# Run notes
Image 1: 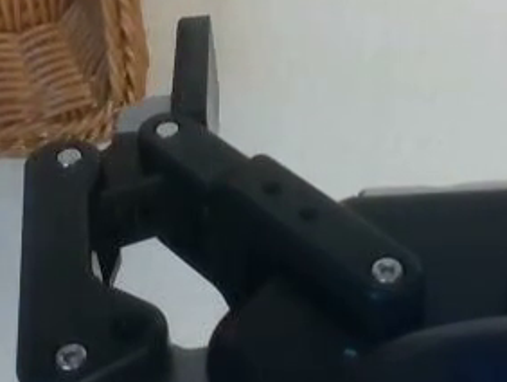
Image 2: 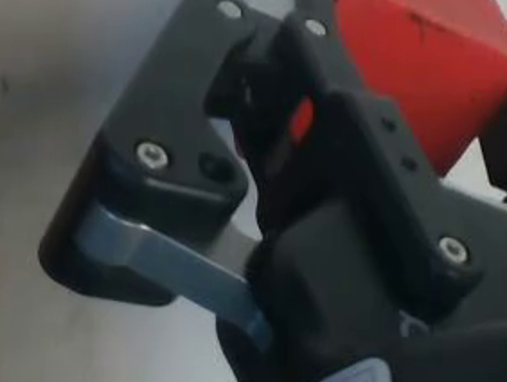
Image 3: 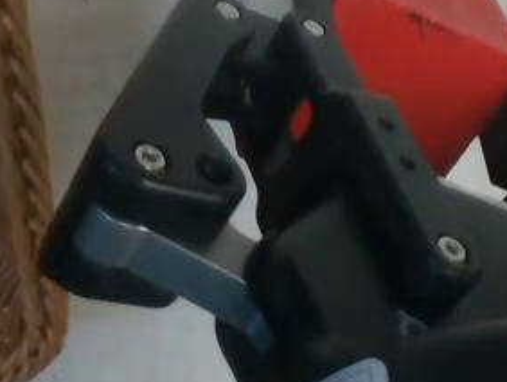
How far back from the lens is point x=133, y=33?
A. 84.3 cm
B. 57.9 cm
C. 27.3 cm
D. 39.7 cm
D. 39.7 cm
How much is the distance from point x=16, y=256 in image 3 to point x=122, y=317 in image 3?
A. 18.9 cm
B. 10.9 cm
B. 10.9 cm
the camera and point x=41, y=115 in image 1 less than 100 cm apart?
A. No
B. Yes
B. Yes
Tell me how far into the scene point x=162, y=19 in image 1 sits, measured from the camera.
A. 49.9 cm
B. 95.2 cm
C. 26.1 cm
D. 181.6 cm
A. 49.9 cm
